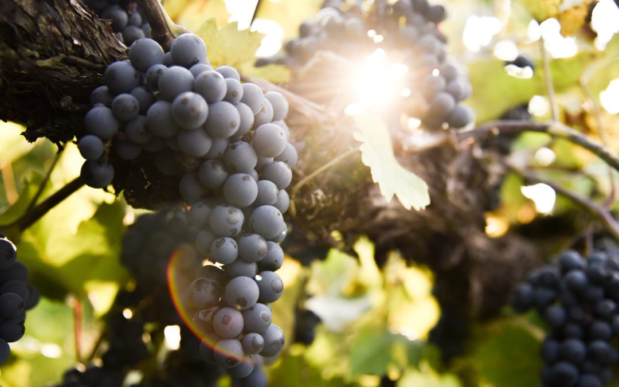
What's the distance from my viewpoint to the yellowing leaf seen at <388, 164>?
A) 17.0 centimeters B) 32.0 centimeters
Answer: B
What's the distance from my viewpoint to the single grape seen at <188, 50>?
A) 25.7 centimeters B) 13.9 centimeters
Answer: A
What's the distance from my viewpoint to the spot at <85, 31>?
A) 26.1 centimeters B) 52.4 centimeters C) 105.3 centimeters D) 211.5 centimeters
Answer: A
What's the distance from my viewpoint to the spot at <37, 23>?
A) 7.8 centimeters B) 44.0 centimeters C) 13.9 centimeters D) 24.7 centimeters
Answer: D
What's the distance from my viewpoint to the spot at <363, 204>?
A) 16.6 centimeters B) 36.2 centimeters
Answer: B
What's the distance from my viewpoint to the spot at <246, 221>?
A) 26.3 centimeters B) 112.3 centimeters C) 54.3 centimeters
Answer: A
